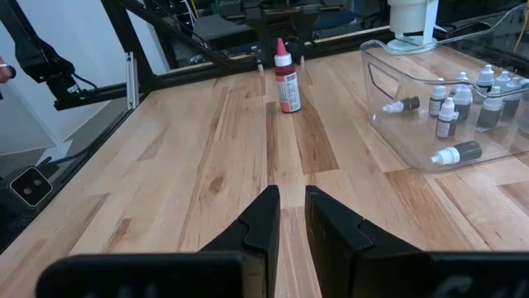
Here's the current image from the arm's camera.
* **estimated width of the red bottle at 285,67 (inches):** 1.3
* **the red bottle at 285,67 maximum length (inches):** 4.7
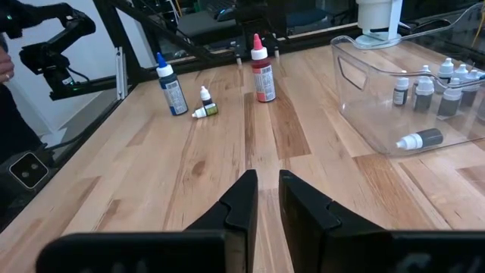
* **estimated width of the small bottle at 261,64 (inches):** 1.3
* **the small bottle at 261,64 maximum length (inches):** 4.7
